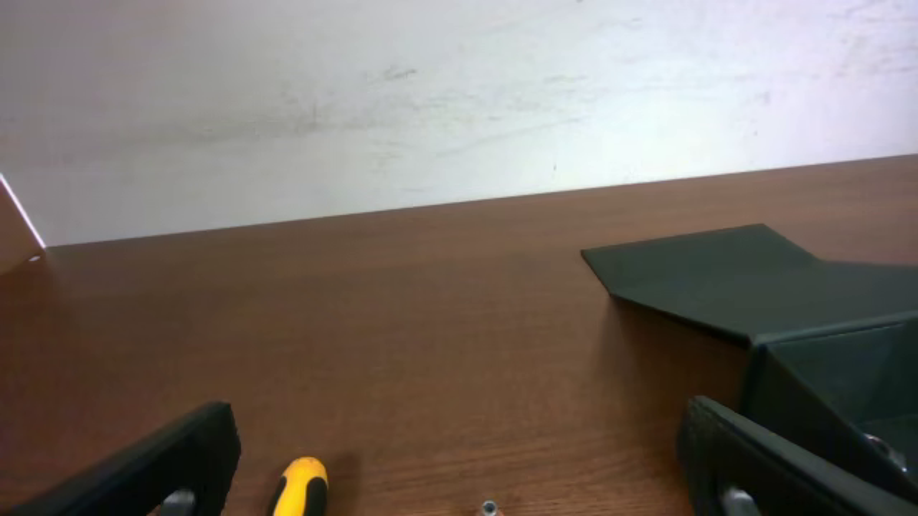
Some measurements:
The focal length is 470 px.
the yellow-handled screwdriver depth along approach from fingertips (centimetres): 8.9
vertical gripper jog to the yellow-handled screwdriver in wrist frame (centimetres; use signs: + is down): 14.1
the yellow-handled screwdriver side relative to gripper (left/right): left
